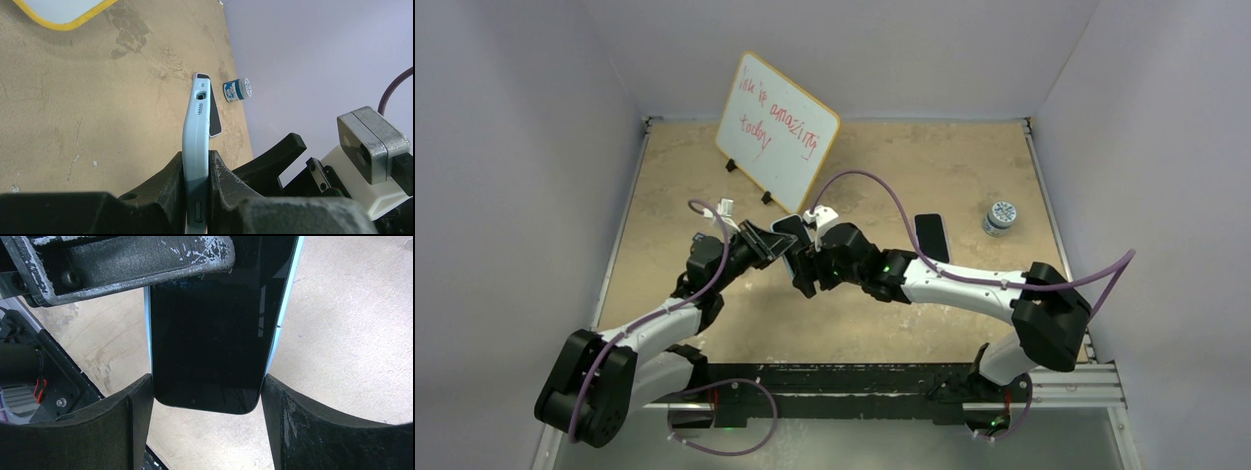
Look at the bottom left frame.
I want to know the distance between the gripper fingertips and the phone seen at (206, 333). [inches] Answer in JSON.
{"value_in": 1.6}
